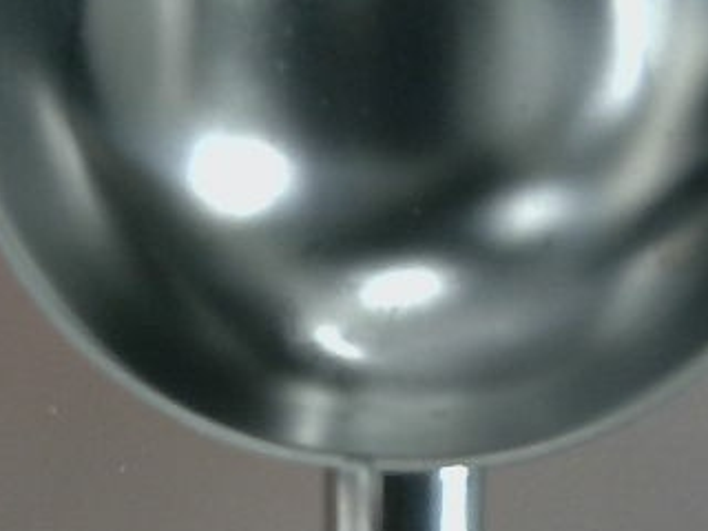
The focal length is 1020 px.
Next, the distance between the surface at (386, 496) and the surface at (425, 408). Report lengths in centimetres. I get 1.3 cm.
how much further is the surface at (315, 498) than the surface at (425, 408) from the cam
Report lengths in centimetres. I'd say 19.6 cm.
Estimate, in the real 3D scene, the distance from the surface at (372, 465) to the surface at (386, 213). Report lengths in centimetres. The distance is about 3.0 cm.
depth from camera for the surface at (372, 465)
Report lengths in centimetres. Depth: 10.3 cm.
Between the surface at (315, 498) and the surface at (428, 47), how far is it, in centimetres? About 21.0 cm.
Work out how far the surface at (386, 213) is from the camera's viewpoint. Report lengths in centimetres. About 11.8 cm.
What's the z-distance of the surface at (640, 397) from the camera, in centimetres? 11.6 cm.
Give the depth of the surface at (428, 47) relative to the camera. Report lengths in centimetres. The camera is 12.0 cm from the surface at (428, 47).
